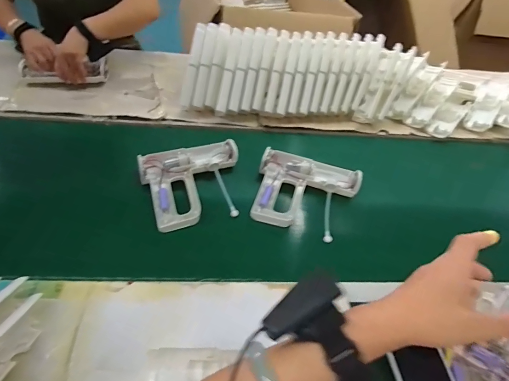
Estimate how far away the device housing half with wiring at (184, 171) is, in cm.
68.6
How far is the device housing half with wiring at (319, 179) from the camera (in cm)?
69.7
